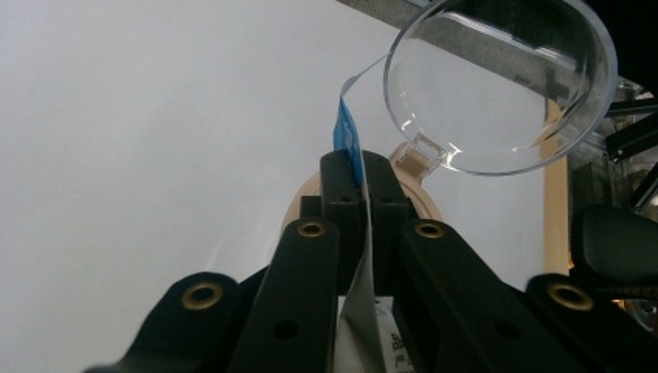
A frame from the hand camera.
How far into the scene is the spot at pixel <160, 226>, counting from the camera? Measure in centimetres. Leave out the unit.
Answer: 22.1
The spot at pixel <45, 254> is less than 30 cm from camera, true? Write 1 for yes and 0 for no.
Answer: 1
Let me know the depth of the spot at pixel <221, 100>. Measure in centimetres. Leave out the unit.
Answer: 26.7
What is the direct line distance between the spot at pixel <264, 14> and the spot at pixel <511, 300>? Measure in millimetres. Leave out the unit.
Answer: 322
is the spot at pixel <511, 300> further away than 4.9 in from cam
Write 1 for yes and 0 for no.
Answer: 0
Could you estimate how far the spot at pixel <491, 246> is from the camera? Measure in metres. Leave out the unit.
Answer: 0.278
